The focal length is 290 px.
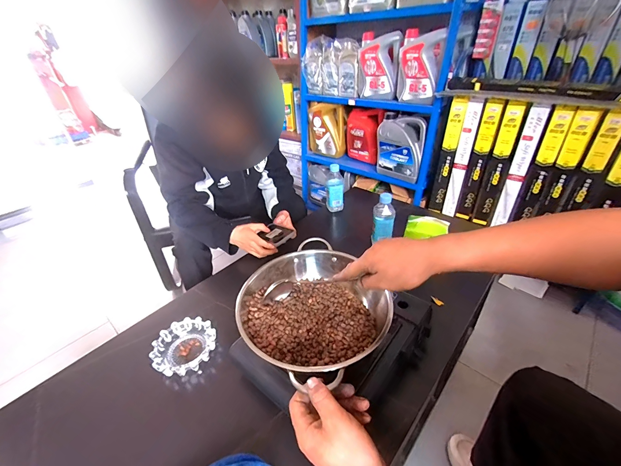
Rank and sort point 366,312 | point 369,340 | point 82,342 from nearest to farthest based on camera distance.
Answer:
point 369,340
point 366,312
point 82,342

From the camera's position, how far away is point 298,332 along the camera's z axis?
1.654ft

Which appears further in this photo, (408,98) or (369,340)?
(408,98)

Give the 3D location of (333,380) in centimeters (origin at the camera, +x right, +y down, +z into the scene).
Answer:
(3.0, 19.8, 38.5)

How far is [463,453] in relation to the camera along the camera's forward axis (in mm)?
795

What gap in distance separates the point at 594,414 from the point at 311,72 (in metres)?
1.556

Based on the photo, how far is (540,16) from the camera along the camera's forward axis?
91.8cm

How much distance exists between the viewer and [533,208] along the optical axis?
1097mm

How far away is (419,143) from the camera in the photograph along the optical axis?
4.071ft

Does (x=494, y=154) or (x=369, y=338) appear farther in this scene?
(x=494, y=154)

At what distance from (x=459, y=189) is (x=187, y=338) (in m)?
1.160

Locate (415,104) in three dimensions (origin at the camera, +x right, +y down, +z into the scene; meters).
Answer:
(0.431, -0.528, 1.186)

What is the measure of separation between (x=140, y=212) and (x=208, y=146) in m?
0.494

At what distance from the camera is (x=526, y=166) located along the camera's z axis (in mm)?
1032

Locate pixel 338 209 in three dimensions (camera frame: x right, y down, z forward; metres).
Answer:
(0.102, -0.086, 1.071)

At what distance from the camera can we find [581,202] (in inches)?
39.32

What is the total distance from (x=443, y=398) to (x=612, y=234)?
0.916m

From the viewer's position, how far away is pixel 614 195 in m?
0.948

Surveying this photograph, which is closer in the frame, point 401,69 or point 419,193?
point 401,69

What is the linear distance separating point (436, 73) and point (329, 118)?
0.569 metres

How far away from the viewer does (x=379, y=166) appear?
1404mm

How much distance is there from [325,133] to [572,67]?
3.314ft

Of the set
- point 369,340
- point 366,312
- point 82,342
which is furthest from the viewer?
point 82,342
